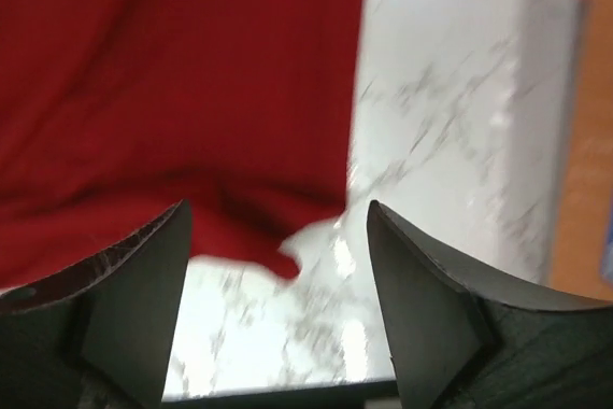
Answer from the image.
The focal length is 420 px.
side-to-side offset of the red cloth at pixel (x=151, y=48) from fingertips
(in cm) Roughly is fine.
8 to the left

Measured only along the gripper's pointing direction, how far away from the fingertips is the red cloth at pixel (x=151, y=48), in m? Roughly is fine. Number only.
0.13

